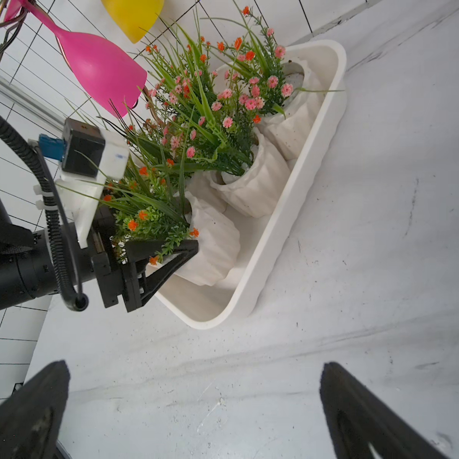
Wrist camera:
(1) How far is the storage box seen at column 294, row 207 from my fingertips?
a) 47.8 cm b) 23.9 cm c) 95.7 cm
Solution: b) 23.9 cm
(2) Which way must you shift to be aligned with the orange-flowered pot seen at column 214, row 245: left or right?
a) left b) right
Solution: b) right
(3) How far is it, along the gripper's heading, from the fingertips to the orange-flowered pot seen at column 214, row 245?
a) 9.5 cm b) 40.8 cm c) 19.7 cm
Solution: c) 19.7 cm
